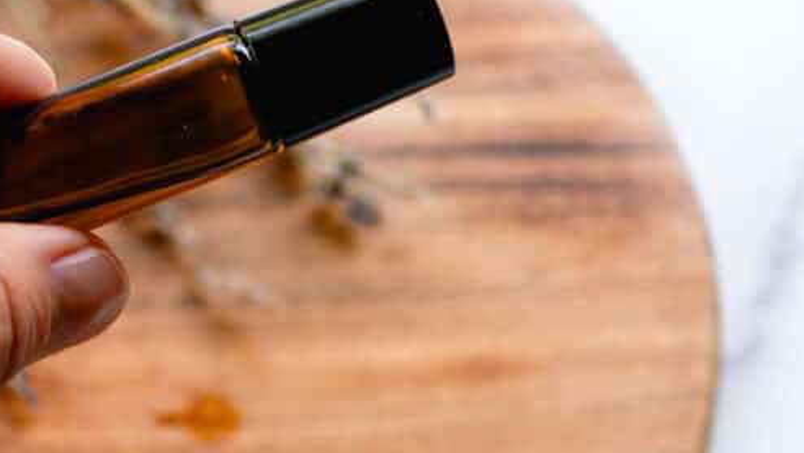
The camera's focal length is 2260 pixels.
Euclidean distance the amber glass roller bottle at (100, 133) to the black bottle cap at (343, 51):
3 cm
